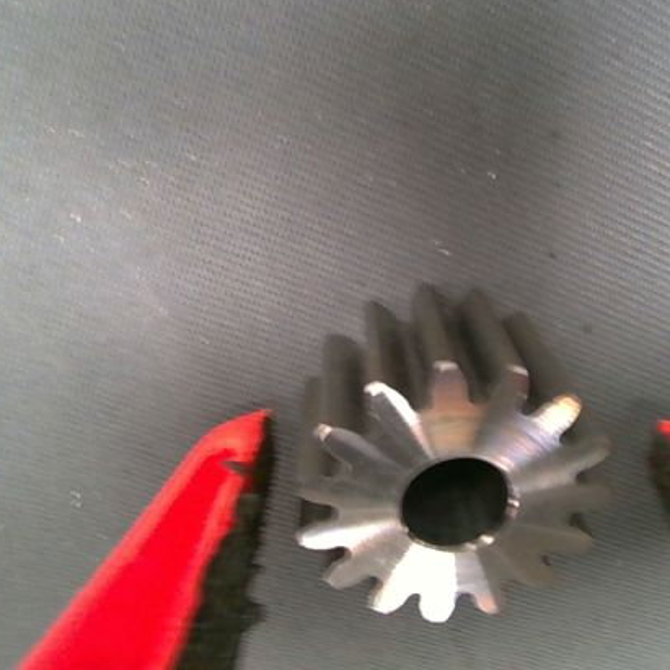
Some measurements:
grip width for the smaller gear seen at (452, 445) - 4.0 cm.
